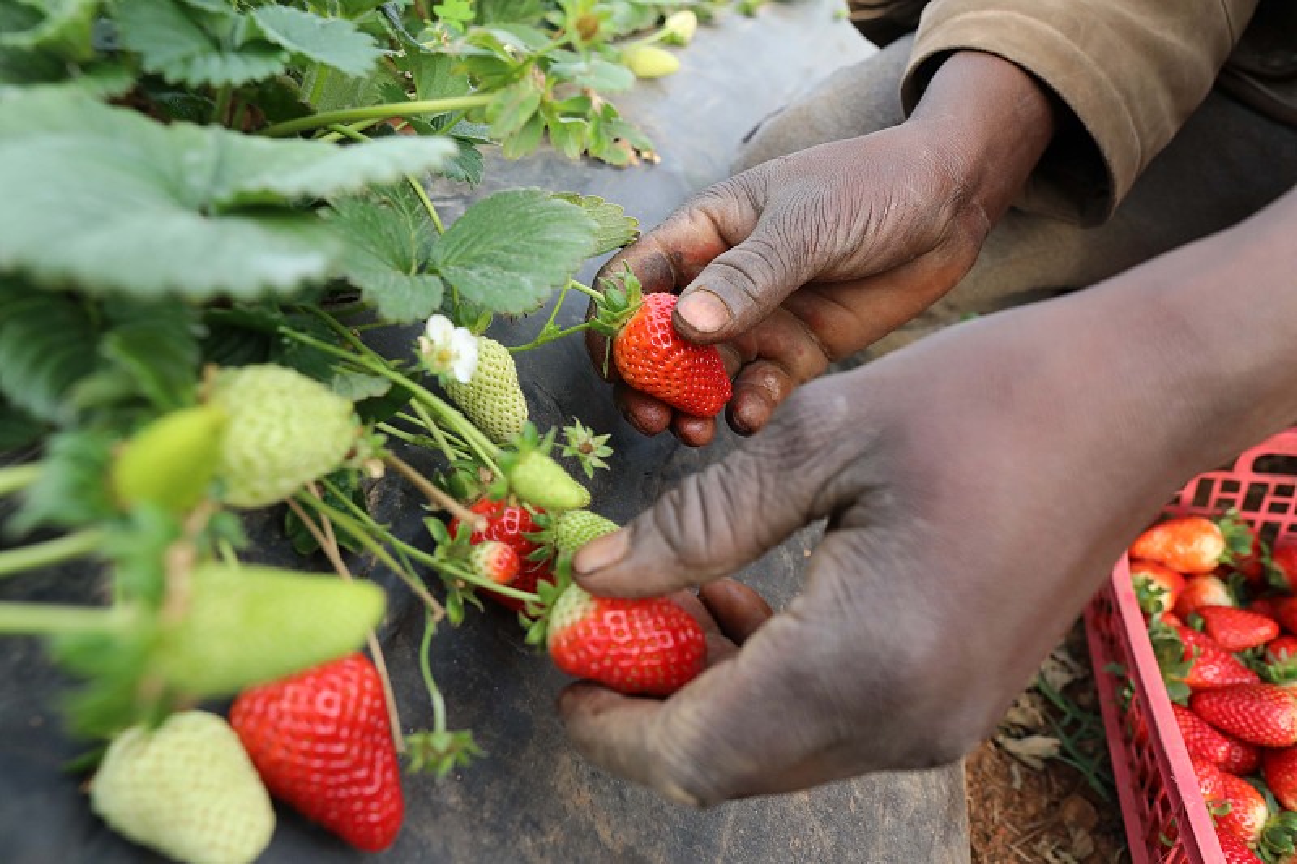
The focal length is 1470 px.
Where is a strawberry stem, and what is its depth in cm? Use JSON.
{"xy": [370, 637], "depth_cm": 30.8}
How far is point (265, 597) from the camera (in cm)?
24.7
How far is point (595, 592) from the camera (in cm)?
31.3
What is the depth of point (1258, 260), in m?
0.351
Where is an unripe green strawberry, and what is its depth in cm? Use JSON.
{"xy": [261, 626], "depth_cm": 24.5}
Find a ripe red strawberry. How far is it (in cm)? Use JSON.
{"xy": [328, 749], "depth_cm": 29.3}
